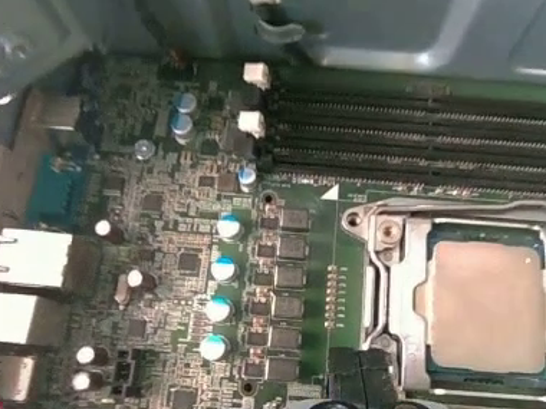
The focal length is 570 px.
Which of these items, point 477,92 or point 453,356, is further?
point 477,92

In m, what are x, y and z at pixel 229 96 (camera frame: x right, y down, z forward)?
(-0.017, -0.043, 0.227)

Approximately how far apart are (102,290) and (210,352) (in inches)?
1.81

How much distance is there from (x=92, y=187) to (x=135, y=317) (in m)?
0.052

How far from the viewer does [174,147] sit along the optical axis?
0.730 feet

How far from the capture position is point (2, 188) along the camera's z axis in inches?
7.48

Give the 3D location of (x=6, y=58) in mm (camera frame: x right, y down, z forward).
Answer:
(-74, -41, 162)

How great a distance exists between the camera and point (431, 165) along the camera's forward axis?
214 mm

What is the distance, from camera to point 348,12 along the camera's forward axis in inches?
7.89

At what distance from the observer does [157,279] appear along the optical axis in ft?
0.687

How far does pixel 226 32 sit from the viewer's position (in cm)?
21.4

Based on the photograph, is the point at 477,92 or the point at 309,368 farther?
the point at 477,92

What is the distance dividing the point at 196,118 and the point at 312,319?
0.089m

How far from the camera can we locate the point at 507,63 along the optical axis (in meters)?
0.212

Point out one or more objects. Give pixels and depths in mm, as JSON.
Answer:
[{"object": "thin metal lever rod", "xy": [469, 204], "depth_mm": 206}, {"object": "cpu cover", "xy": [390, 294], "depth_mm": 198}]

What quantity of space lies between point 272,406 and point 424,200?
0.090m

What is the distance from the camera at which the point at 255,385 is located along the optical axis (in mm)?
198
